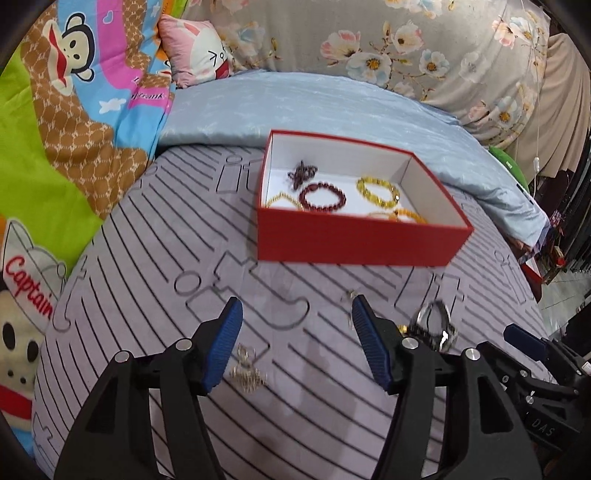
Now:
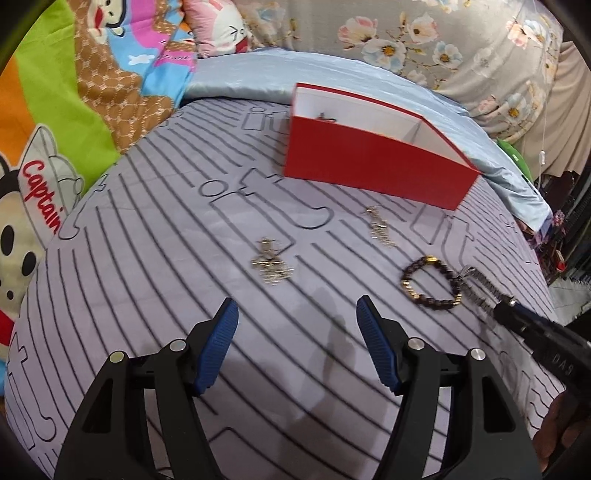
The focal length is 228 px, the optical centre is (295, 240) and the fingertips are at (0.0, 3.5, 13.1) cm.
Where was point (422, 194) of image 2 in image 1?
[409, 259]
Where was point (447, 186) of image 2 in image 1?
[437, 249]
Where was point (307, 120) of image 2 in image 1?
[275, 211]
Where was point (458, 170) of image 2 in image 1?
[450, 232]
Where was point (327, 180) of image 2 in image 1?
[304, 260]
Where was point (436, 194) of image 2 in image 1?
[424, 257]
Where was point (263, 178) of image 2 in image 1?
[237, 265]
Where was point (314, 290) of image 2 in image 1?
[289, 396]
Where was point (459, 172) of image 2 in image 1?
[451, 234]
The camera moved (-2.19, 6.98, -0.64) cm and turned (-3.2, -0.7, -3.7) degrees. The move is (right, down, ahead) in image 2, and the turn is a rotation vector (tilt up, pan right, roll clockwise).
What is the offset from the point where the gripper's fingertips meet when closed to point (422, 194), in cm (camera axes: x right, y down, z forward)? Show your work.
Same point in image 1: (409, 259)
Lens distortion: too large to triangulate
Depth by eye ≈ 22.9 cm
Right of the camera ≈ 14.6 cm
Down from the camera ≈ -5.2 cm
Offset = (right, down, depth) − fingertips = (14.6, -5.2, 22.9) − (0.0, 3.5, 13.1) = (14.6, -8.7, 9.8) cm
Between the fingers? no
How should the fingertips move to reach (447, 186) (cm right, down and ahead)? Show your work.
Same point in image 1: (437, 249)
Lens distortion: too large to triangulate
Depth by eye ≈ 21.5 cm
Right of the camera ≈ 17.5 cm
Down from the camera ≈ -6.2 cm
Offset = (right, down, depth) − fingertips = (17.5, -6.2, 21.5) − (0.0, 3.5, 13.1) = (17.5, -9.7, 8.4) cm
Between the fingers? no
